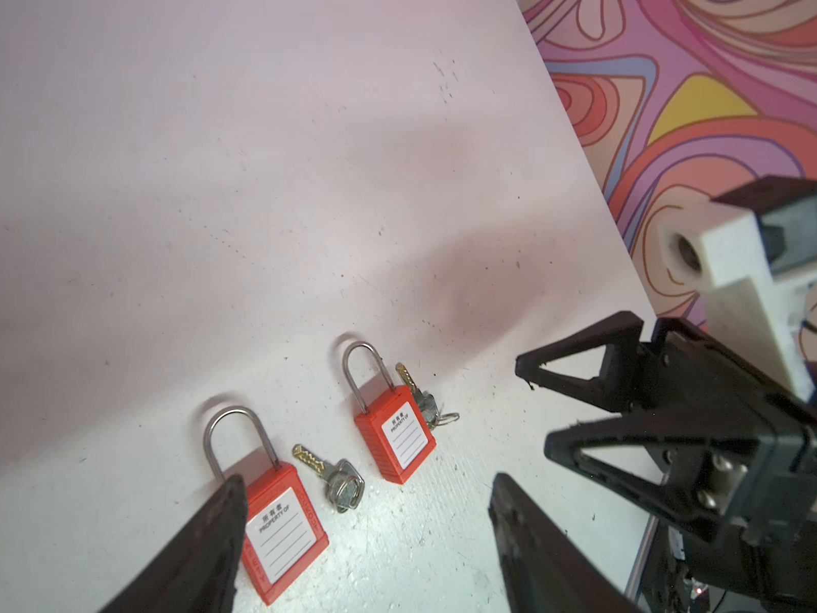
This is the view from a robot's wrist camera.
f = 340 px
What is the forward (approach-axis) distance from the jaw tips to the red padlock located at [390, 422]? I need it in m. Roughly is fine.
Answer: around 0.10 metres
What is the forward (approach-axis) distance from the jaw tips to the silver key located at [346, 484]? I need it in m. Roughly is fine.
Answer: around 0.08 metres
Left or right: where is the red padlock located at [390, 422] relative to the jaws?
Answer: right
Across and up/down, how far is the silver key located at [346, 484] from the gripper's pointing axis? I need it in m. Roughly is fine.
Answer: left 0.01 metres; down 0.10 metres
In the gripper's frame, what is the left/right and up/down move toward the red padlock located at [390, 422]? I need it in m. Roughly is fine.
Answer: right 0.02 metres; down 0.08 metres
